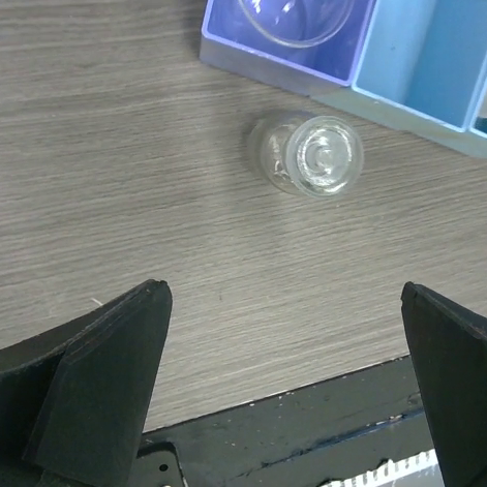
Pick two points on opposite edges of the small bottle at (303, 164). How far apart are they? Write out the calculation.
Actual span ≈ 3.7 cm
Endpoints: (299, 193), (311, 114)
Span in pixels = √((311 - 299)² + (193 - 114)²) = 80 px
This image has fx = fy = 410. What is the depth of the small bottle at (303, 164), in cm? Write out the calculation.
Depth = focal length × actual span / span in pixels = 410 × 3.7 / 80 = 19.0 cm
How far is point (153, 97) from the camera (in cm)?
24.0
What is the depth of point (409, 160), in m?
0.300
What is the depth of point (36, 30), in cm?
21.6
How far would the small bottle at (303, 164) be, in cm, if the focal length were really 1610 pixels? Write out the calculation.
Depth = focal length × actual span / span in pixels = 1610 × 3.7 / 80 = 74.5 cm
